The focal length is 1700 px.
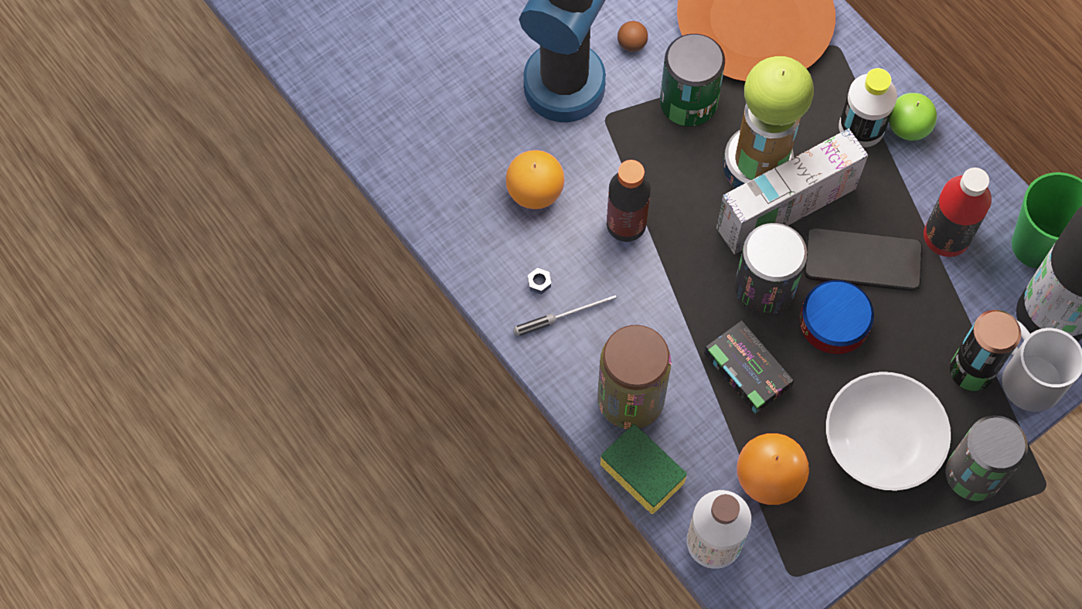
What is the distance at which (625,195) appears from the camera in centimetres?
199.0

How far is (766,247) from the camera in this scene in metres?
1.97

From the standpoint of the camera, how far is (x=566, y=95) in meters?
2.13

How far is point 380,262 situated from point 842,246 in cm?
95.9

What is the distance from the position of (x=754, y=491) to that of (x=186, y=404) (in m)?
1.13

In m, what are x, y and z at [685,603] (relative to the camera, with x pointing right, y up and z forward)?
(0.220, -0.455, 2.578)

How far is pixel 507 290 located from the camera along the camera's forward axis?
2.07 metres

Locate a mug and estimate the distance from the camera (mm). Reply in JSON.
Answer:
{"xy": [1042, 369], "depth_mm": 2020}

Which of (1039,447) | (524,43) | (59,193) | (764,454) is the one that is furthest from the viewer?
(59,193)

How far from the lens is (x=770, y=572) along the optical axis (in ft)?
6.34

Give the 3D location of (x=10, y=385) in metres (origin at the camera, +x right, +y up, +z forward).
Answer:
(-0.851, -0.130, 2.721)

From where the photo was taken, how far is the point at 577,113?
2137mm

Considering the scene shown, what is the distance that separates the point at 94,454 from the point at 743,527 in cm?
124.5

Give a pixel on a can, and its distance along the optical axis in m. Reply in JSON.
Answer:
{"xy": [985, 350], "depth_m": 1.897}

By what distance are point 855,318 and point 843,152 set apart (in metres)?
0.20

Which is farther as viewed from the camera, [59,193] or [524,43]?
[59,193]

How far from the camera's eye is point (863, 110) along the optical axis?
6.767 feet

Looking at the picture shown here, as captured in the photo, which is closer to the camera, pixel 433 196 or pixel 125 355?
pixel 433 196

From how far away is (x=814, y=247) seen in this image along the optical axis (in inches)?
81.81
